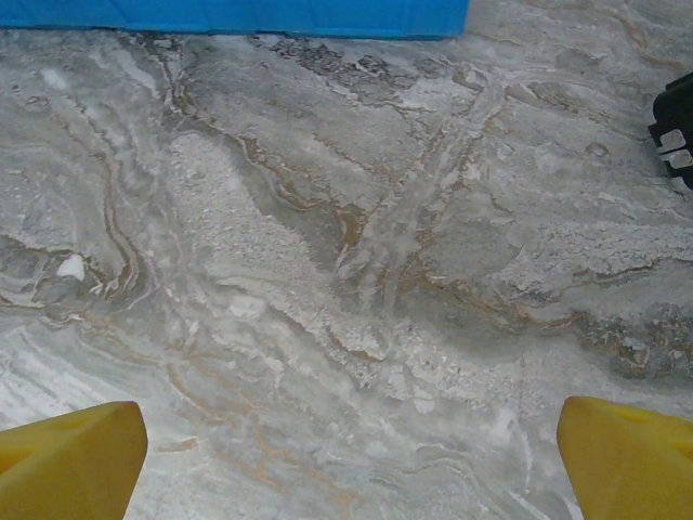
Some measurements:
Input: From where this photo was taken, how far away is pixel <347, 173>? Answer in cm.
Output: 30.1 centimeters, roughly.
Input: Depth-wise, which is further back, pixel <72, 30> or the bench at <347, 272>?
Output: The farther one is pixel <72, 30>.
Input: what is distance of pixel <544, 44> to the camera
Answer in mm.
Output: Roughly 322 millimeters from the viewpoint.
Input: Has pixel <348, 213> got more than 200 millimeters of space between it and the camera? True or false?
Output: True
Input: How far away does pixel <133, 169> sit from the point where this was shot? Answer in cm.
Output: That's 32.0 centimeters.
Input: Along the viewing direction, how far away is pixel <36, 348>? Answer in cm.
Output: About 28.0 centimeters from the camera.
